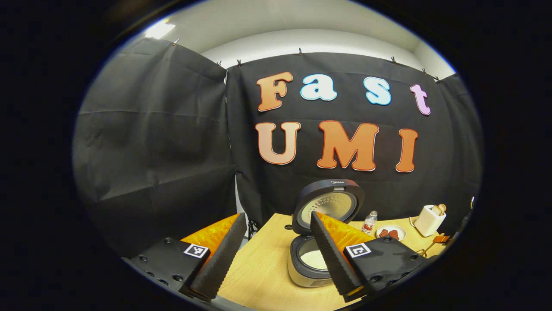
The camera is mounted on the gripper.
**Question:** Which is the more distant of the spot at pixel (326, 149) and the spot at pixel (329, 190)?
**Answer:** the spot at pixel (326, 149)

**Question:** quick q: the spot at pixel (297, 138) under 50 cm from the cam?
**Answer:** no

**Question:** Estimate the real-world distance between the spot at pixel (354, 94) and the spot at pixel (297, 138).
**Answer:** 49.0 cm

**Question:** Is distance camera to the spot at pixel (310, 89) smaller than 40 cm?
**Answer:** no

**Question:** Compute the depth of the spot at pixel (354, 94) in camera coordinates.
**Answer:** 66.3 cm

**Question:** For this image, determine the depth of the spot at pixel (309, 101).
**Answer:** 77.1 cm

**Question:** Estimate depth: the spot at pixel (188, 102).
**Answer:** 64.8 cm

**Question:** The spot at pixel (188, 102) to the spot at pixel (326, 149), how far?
**Answer:** 89.6 cm

